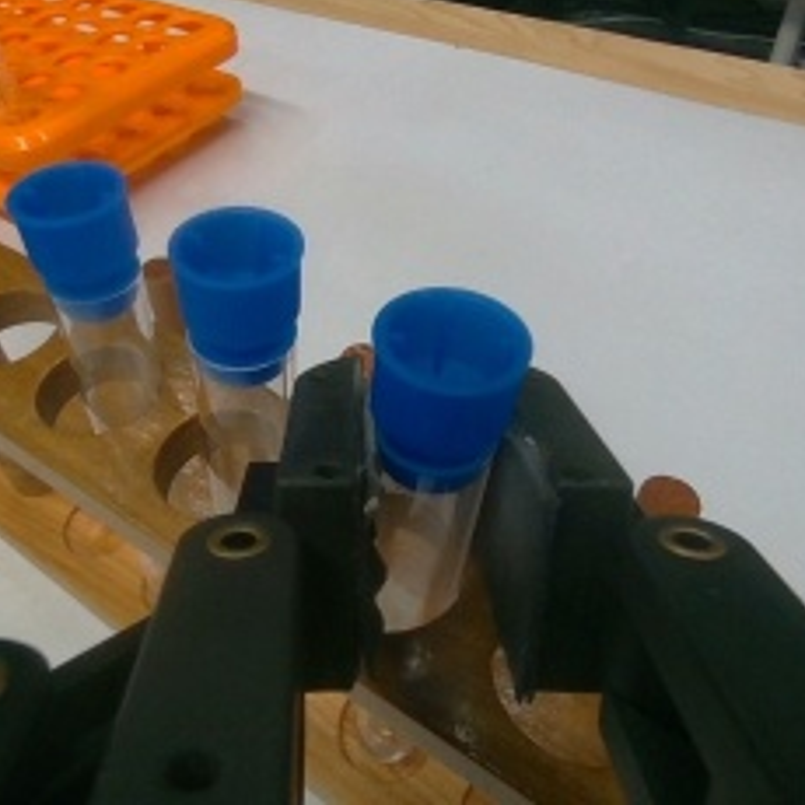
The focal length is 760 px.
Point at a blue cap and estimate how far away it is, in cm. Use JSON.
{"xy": [236, 246], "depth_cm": 8.2}
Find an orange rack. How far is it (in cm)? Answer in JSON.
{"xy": [113, 54], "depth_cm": 32.5}
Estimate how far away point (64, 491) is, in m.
0.13
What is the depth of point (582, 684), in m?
0.08
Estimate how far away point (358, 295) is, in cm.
27.6
